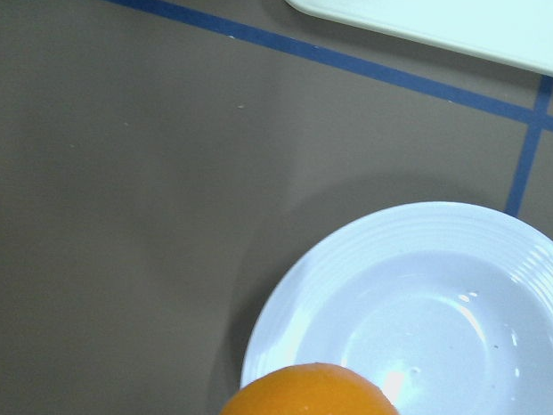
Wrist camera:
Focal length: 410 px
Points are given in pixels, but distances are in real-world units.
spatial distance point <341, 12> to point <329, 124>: 7cm
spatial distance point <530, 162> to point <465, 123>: 5cm
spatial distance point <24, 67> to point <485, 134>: 30cm
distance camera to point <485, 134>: 27cm
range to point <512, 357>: 25cm
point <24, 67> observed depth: 26cm
